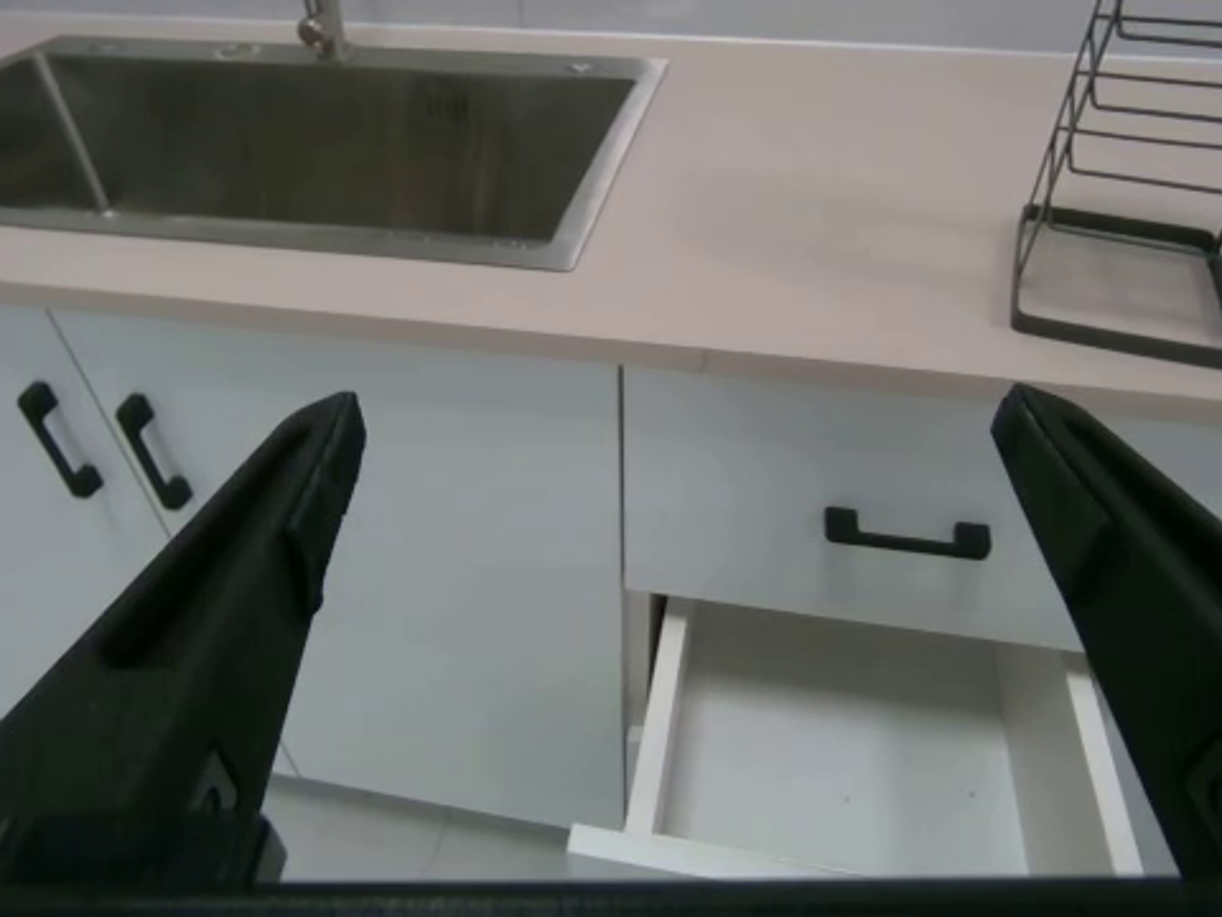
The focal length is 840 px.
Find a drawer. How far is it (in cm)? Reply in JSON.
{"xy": [864, 750], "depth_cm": 72.7}
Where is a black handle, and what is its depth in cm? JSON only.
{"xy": [971, 536], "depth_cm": 52.6}
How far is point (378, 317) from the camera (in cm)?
48.5
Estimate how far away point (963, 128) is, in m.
0.708
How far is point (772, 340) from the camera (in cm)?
46.5
